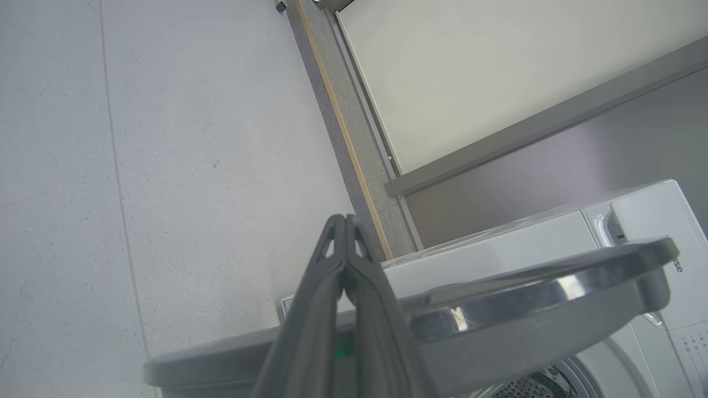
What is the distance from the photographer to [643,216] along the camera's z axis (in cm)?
39.0
